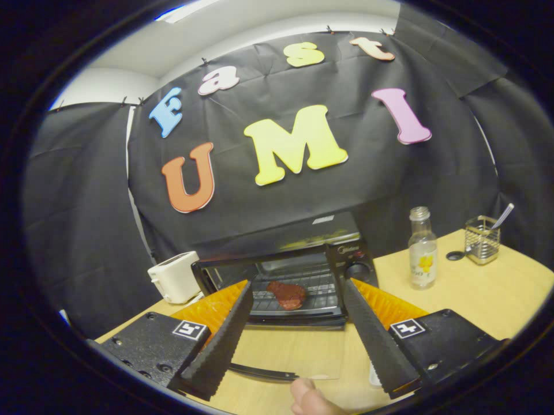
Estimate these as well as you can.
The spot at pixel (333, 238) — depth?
It's roughly 27.8 centimetres from the lens.

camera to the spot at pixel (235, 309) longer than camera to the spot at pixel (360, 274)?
no

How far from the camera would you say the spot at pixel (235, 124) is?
Looks like 70.0 centimetres.

